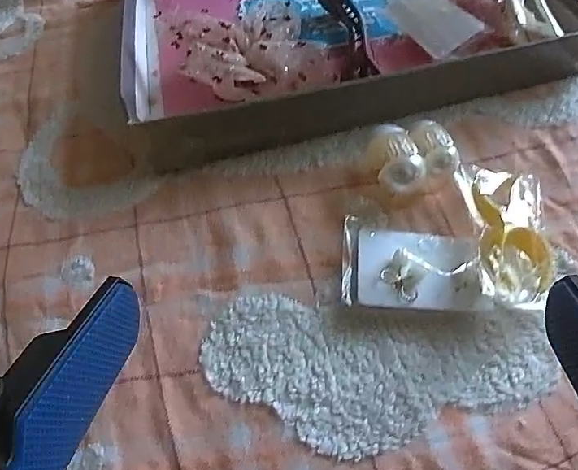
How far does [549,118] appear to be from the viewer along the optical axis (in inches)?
10.66

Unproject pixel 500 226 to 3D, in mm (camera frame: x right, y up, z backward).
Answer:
(97, 2, -217)

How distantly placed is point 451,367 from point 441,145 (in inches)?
4.18

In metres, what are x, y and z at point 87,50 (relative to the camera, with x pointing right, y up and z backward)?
(-0.154, 0.131, -0.335)

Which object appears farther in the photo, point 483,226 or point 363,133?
point 363,133

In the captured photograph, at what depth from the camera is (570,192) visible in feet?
0.81

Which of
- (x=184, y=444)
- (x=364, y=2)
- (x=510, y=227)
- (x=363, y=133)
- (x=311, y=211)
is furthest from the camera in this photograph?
(x=364, y=2)

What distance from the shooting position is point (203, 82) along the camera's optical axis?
26.5 cm

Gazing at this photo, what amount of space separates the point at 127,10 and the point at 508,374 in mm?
317

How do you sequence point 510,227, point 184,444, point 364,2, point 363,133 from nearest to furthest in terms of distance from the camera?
point 184,444 < point 510,227 < point 363,133 < point 364,2

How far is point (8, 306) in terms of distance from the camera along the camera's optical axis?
22.6cm

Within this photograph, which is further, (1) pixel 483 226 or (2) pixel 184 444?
(1) pixel 483 226

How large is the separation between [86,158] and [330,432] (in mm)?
201

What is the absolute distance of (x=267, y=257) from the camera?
0.23 m

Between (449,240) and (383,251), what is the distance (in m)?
0.04

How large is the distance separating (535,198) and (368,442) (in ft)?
0.49

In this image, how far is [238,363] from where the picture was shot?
0.21 m

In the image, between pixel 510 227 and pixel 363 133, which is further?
pixel 363 133

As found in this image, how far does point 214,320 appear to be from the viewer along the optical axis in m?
0.22

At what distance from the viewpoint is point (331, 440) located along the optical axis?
0.635 ft

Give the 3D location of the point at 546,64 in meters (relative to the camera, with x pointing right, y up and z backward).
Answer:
(0.162, 0.103, -0.272)

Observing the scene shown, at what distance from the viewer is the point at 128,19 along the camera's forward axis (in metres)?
0.30

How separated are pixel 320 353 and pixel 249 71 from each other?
154mm
